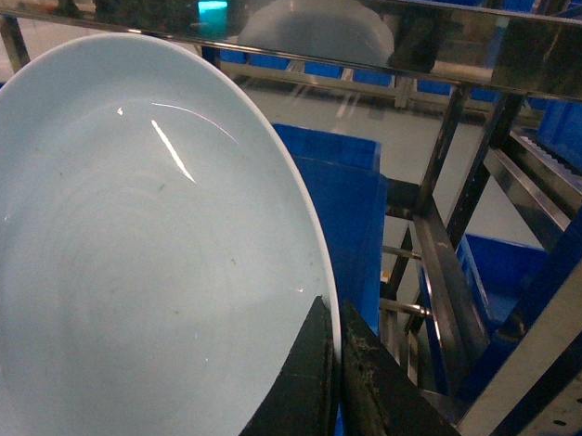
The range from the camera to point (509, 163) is 81 centimeters.
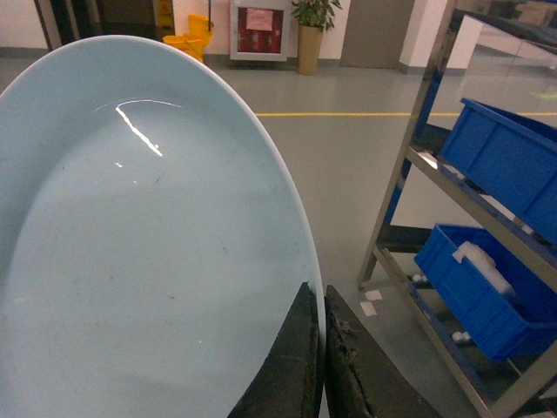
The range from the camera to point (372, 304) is 143 centimeters.
